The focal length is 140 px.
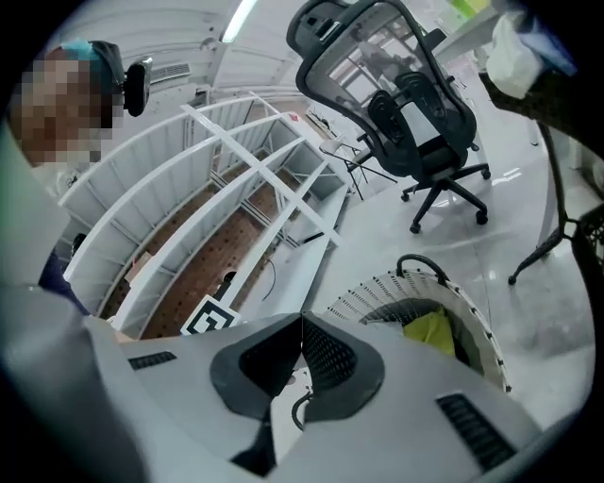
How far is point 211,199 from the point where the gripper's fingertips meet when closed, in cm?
89.6

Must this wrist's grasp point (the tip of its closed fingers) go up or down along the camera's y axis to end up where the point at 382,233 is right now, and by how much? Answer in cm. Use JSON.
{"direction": "up", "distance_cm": 12.3}

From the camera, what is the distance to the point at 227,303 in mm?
669

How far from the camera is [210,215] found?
0.973m

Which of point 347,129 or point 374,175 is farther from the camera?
point 347,129

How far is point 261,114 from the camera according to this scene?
1589 millimetres

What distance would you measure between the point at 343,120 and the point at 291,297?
447.8cm

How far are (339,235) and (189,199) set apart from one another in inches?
60.07

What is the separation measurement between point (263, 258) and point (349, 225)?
37.60 inches

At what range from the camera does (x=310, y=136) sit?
1.661 m

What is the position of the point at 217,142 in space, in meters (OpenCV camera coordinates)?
(-0.663, -0.786, 0.883)

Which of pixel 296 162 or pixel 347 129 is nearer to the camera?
pixel 296 162

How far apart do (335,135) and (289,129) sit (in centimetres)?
216.6

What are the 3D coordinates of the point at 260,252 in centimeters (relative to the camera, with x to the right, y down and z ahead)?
(-26.3, 5.8, 86.3)

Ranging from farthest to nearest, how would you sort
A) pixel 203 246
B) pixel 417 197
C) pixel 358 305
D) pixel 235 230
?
pixel 235 230, pixel 203 246, pixel 417 197, pixel 358 305

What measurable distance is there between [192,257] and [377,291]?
1353 mm

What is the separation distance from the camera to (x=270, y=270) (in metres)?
1.472

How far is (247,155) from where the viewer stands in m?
0.987

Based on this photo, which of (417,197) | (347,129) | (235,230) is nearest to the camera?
(417,197)

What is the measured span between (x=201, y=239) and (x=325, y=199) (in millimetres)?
1692

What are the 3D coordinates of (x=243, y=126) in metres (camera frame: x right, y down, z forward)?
(-0.533, -1.065, 1.036)

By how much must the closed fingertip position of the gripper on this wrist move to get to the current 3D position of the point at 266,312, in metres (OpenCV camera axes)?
(-0.293, 0.535, 1.006)

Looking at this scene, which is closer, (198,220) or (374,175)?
(198,220)

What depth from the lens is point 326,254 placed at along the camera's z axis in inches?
54.13

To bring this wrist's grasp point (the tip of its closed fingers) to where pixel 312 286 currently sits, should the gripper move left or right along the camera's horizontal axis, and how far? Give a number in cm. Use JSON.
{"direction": "right", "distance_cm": 9.7}

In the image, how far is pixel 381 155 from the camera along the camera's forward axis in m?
0.537

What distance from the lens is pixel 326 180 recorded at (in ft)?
6.255
